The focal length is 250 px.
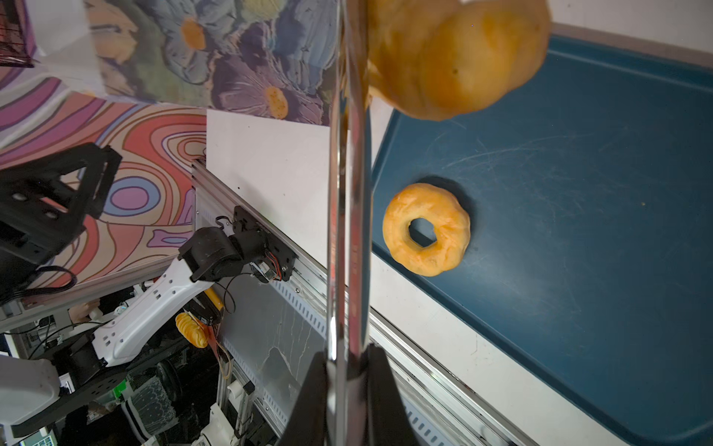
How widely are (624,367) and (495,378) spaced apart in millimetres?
123

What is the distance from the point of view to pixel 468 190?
282 mm

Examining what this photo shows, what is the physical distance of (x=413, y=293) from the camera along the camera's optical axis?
0.360 m

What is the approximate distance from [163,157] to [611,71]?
0.775 metres

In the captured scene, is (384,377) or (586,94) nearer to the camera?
(384,377)

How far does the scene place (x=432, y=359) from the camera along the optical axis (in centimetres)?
36.7

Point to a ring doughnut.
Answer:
(426,229)

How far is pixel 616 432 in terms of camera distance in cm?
24.6

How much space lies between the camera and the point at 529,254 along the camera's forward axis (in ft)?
0.855

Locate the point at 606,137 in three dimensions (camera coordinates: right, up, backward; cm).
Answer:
(22.2, 6.8, -21.1)

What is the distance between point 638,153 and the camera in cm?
20.3

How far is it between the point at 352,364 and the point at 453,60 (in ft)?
0.331

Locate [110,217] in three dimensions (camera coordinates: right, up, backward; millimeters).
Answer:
(-548, 12, -583)

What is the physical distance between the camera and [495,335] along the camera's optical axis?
30.0 cm

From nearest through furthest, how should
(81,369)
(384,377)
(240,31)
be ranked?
(384,377), (240,31), (81,369)

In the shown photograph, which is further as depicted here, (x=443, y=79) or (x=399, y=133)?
(x=399, y=133)

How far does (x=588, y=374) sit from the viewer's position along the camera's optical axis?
0.256 metres

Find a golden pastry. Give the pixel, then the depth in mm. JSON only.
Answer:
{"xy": [455, 58], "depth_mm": 89}

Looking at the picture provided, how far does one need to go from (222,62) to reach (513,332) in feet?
1.246
